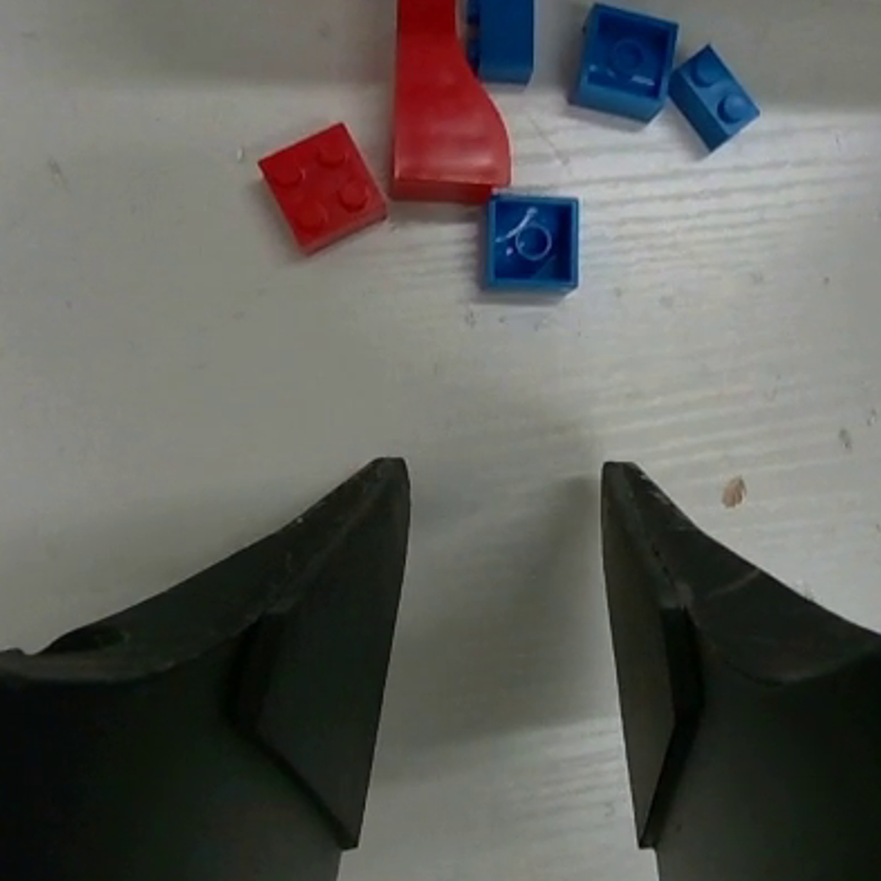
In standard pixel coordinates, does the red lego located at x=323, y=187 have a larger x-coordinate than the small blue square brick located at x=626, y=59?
no
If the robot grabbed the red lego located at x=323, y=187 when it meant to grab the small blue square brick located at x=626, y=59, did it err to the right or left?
left
